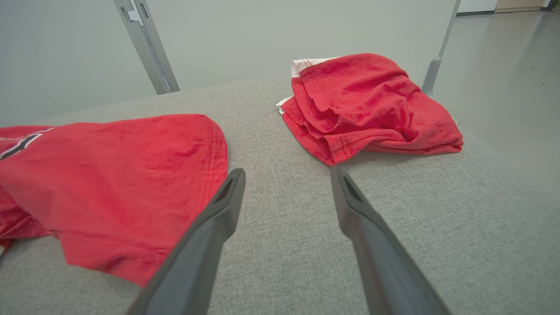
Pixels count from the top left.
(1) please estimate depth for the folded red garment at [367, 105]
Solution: 22.5 centimeters from the camera.
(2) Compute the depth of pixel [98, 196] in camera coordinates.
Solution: The depth is 16.5 centimeters.
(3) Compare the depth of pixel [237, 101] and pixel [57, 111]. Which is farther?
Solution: Pixel [57, 111] is farther.
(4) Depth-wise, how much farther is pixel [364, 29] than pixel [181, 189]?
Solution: It's 50.0 centimeters farther away.
